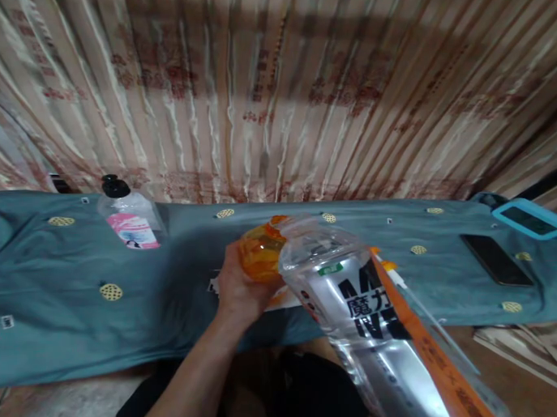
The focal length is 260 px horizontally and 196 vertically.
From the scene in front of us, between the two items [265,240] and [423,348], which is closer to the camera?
[423,348]

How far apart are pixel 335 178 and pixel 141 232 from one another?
0.789 m

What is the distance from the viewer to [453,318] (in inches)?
19.34

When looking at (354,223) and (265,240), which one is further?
(354,223)

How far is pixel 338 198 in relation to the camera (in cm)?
111.8

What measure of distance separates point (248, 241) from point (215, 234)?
0.237 meters

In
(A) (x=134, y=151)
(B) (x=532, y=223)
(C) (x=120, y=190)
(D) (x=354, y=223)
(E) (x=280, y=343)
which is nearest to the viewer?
(C) (x=120, y=190)

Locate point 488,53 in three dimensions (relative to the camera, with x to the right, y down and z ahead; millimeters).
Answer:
(643, -631, 840)

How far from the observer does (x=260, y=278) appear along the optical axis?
1.010 ft

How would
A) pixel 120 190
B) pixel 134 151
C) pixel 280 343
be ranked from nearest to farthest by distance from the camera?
pixel 120 190 → pixel 280 343 → pixel 134 151

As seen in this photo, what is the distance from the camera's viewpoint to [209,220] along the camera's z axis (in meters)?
0.544

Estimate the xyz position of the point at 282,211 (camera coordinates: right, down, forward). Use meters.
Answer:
(0.007, 0.008, 0.595)

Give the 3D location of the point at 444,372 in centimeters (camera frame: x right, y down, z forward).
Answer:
(10.6, 14.0, 17.1)

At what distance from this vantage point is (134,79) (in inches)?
28.35

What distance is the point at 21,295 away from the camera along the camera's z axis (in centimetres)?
37.1

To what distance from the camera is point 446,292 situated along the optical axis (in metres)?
0.511

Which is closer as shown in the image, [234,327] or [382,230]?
[234,327]

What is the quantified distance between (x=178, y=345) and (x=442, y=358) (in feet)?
1.088

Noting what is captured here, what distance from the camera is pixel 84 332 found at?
0.345m

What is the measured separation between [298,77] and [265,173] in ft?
1.328

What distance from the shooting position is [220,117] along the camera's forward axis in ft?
2.710

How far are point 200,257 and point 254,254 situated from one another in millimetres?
207

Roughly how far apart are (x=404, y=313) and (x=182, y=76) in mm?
882
